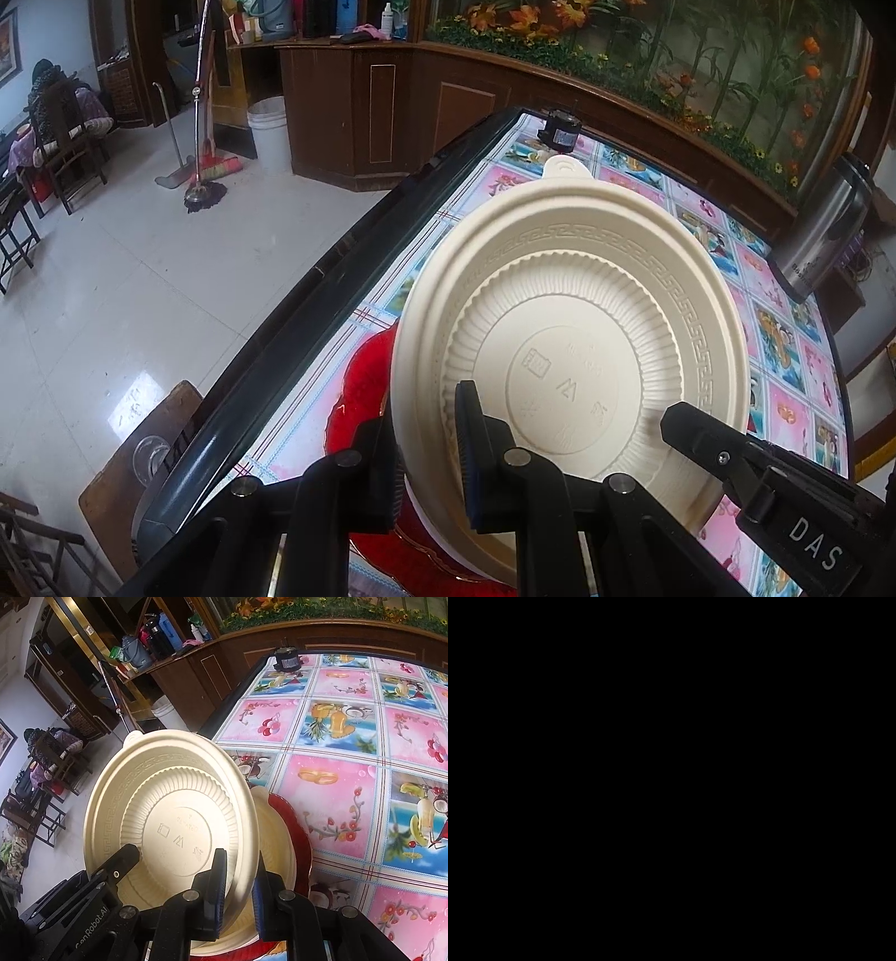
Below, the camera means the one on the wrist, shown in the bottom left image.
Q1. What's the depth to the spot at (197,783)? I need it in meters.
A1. Approximately 0.160m.

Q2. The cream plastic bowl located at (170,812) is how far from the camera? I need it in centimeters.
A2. Approximately 17.0cm.

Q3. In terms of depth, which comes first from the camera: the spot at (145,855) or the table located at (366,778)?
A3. The spot at (145,855).

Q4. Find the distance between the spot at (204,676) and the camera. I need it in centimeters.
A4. Approximately 138.6cm.

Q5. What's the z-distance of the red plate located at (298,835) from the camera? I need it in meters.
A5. Approximately 0.173m.

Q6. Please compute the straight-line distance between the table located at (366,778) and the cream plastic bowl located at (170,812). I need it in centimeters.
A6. Approximately 23.5cm.

